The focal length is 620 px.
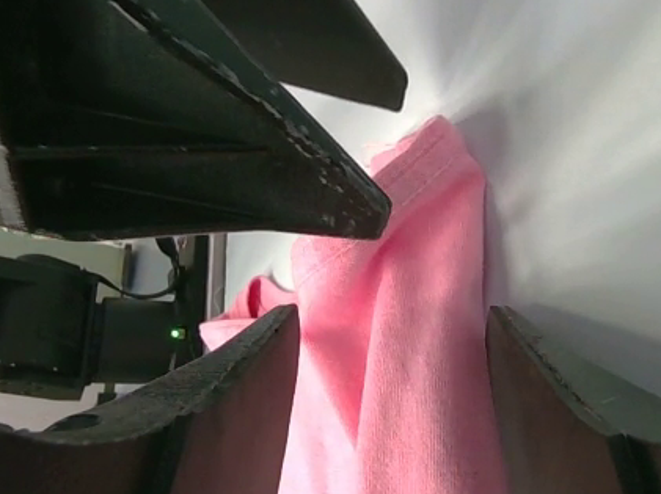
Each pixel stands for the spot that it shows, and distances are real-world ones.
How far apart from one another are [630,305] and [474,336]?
45mm

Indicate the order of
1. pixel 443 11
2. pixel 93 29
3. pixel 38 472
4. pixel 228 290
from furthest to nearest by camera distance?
pixel 228 290 > pixel 443 11 > pixel 93 29 > pixel 38 472

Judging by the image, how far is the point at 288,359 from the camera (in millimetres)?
133

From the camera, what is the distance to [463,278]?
0.168m

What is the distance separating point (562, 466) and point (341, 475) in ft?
0.462

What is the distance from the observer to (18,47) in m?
0.114

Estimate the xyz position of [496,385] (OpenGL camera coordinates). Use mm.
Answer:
(41, -34, -149)

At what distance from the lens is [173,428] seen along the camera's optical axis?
0.074 m

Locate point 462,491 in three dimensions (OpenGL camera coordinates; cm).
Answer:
(3.2, -6.0, -15.1)

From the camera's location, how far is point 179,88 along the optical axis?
128 mm

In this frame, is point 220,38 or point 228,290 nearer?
point 220,38

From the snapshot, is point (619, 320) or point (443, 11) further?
point (443, 11)

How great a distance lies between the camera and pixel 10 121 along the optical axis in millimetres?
122

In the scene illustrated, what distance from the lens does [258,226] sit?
0.157m

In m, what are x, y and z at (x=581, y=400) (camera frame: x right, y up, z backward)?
(0.038, -0.023, -0.091)

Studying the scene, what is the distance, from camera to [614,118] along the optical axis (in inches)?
5.34

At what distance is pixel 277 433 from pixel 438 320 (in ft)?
0.191

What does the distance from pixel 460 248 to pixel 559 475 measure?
84 mm

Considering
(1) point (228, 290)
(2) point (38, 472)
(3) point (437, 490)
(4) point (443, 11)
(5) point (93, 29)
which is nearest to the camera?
(2) point (38, 472)

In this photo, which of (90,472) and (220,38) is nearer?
(90,472)

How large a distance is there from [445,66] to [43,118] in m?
0.131

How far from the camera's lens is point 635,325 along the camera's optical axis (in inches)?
4.94

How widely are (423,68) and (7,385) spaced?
0.344 metres
